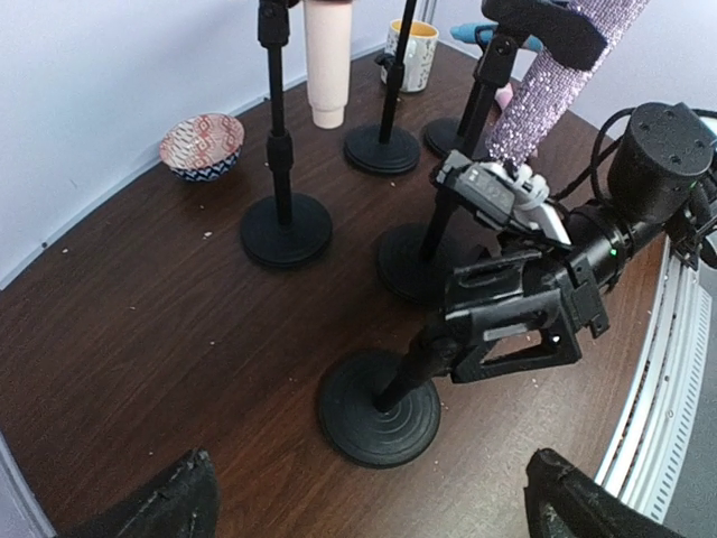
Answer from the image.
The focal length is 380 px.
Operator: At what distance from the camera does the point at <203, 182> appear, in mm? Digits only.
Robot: 472
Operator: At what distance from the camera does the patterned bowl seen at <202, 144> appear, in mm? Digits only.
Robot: 483
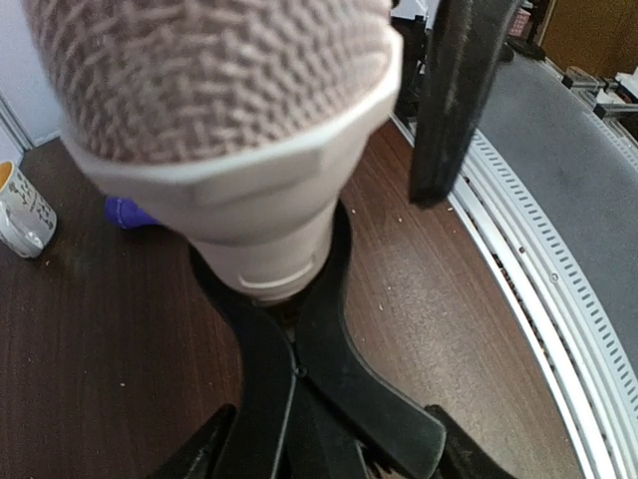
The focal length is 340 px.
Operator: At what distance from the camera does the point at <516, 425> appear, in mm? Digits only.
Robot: 258
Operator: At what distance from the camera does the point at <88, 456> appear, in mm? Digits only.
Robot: 235
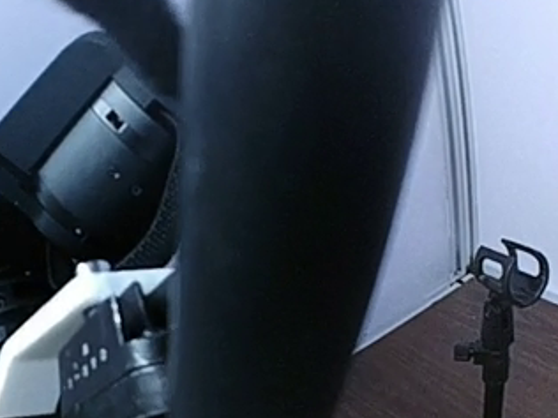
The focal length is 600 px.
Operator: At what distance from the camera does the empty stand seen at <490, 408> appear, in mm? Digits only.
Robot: 451
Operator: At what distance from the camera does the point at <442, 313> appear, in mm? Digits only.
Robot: 728
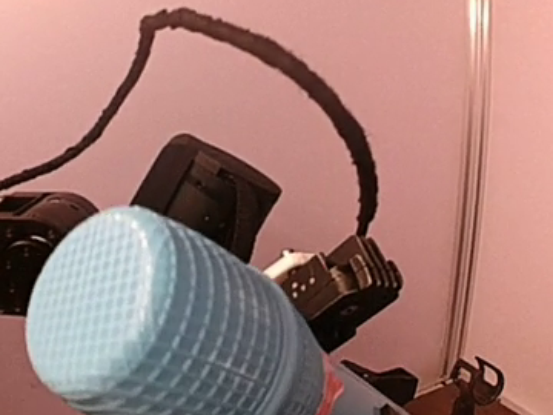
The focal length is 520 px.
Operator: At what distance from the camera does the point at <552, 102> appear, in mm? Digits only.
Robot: 669
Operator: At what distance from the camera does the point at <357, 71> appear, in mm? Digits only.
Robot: 684
